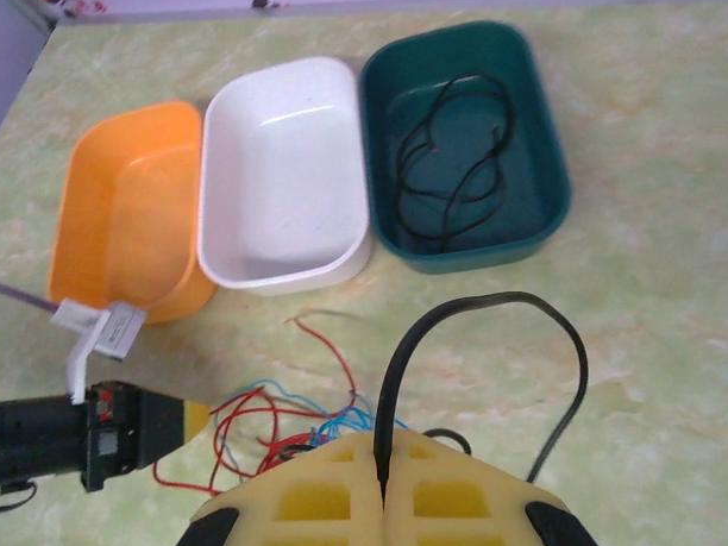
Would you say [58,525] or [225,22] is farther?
[225,22]

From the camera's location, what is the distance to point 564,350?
38.2cm

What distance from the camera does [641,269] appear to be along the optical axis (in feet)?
1.276

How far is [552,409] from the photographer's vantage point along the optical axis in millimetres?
368

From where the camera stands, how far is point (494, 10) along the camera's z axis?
1.745 feet

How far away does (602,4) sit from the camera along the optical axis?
0.506 m

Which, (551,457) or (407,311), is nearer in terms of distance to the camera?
(551,457)

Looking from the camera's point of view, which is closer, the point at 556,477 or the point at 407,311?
the point at 556,477

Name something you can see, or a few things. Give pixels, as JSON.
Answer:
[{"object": "black cable", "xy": [491, 300]}]

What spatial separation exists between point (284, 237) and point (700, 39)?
0.464 metres

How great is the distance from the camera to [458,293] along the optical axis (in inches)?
16.58

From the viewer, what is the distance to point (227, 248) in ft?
1.526

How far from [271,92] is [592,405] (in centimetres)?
44.1

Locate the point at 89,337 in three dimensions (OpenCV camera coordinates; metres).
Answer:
(-0.201, 0.047, 0.342)

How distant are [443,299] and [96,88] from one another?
0.577 m

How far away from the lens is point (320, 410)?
41.3cm

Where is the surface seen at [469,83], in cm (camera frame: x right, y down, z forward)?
(11.3, -20.3, 49.2)

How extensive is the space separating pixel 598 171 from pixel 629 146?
39 millimetres
